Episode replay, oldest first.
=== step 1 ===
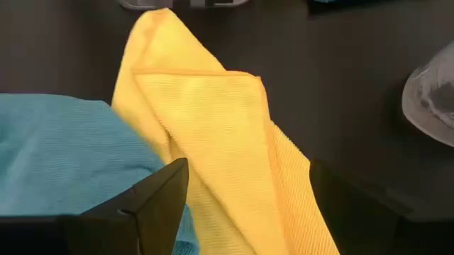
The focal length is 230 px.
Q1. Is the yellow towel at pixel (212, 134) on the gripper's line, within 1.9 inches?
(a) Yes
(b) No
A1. (a)

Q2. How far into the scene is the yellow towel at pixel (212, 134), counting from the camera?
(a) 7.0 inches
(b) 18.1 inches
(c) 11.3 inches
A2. (a)

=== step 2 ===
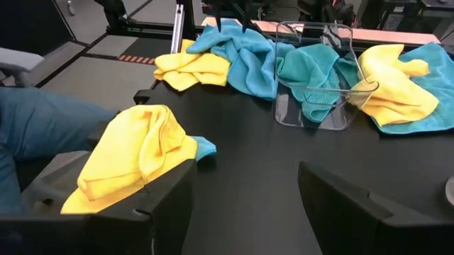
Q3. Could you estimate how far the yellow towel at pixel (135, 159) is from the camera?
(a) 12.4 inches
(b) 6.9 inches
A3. (a)

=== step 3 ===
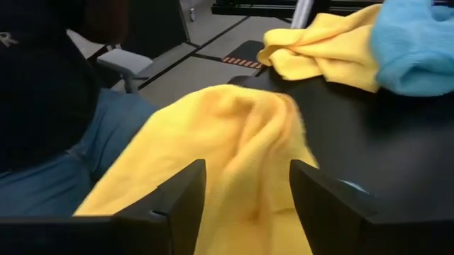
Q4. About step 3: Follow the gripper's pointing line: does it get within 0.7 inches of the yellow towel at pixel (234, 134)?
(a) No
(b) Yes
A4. (b)

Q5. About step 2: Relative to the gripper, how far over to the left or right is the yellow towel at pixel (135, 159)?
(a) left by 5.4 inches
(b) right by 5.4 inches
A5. (a)

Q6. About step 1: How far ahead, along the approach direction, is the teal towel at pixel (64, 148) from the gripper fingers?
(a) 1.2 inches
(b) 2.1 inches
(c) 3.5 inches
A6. (b)

